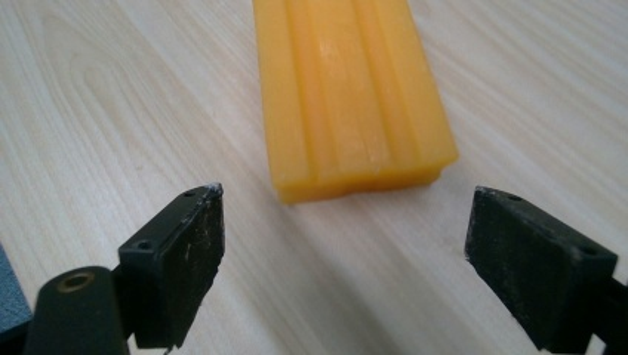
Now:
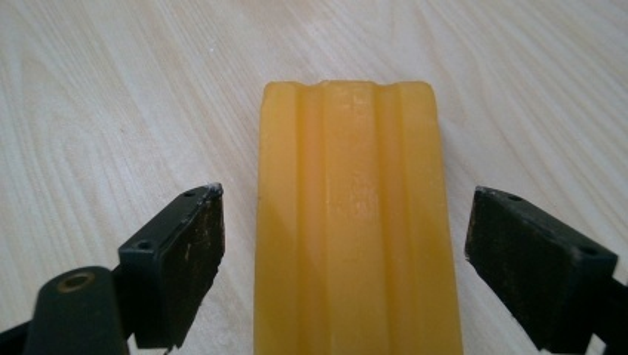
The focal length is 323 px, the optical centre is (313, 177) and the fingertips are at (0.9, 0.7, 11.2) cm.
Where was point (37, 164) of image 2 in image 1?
[63, 95]
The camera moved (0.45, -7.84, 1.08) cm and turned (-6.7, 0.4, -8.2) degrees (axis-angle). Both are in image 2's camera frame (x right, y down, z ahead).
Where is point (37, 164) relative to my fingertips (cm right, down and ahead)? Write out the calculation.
Match in image 1: (63, 95)
Lens distortion: small
With the camera's turn undone = (63, 95) rotated by (6.7, -0.4, 8.2) degrees = (66, 15)
Parallax in y = 15 - 164 = -149 px
Pixels from centre = 15 - 177 = -162 px
Depth = (focal length * move down - pixels from centre * move ahead) / parallax = (323 * (-7.84) - (-162) * 1.08) / (-149) = (-2532.32 - (-174.96)) / (-149) = -2357.36 / (-149) = 15.8 cm
Right of the camera = (x - centre x) * depth / focal length = (37 - 313) * 15.8 / 323 = -13.5 cm
Down from the camera = (y - centre y) * depth / focal length = (164 - 177) * 15.8 / 323 = -0.6 cm
Offset = (right, down, depth) - fingertips = (-13.5, -0.6, 15.8) - (0.9, 0.7, 11.2) = (-14.4, -1.3, 4.6) cm
Between the fingers? no
